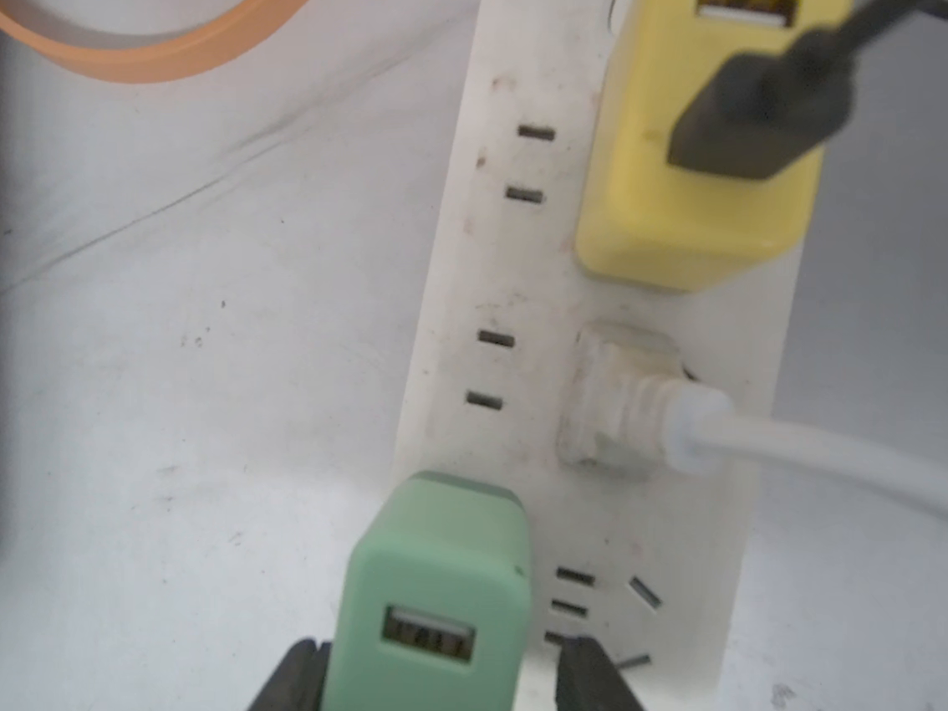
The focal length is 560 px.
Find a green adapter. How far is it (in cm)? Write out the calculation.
Position in the image: (398, 700)
Opposite edges: (333, 642), (516, 678)
Size in the image = √((516 − 333)² + (678 − 642)²) = 187 px
Real size ≈ 2.3 cm
Distance from the camera = focal length × real size / size in the image = 560 × 2.3 / 187 = 6.9 cm
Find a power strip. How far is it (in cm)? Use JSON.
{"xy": [638, 544], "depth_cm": 10.5}
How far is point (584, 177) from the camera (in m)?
0.109
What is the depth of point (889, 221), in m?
0.138
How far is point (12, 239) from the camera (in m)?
0.171
